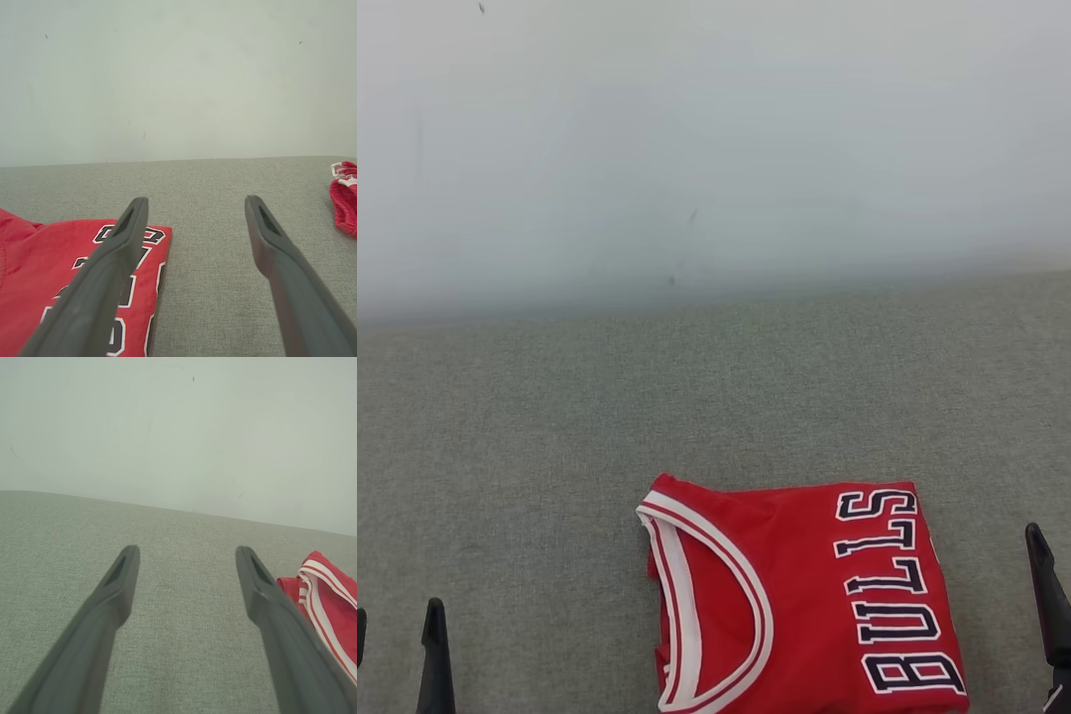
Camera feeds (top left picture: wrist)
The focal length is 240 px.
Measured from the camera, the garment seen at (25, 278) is 0.223 m away.
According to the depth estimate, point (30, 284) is 0.219 m from the camera.
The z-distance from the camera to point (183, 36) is 0.565 m.
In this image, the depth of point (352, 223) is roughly 0.241 m.
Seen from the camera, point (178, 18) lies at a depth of 0.550 m.
